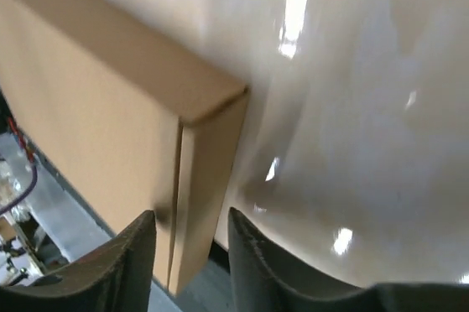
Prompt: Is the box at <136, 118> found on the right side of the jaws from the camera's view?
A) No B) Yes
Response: A

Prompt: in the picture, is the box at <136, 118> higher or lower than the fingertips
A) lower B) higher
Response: B

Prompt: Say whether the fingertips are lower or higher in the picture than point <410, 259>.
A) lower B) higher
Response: B

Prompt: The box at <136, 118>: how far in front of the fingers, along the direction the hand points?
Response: 1.1 centimetres.

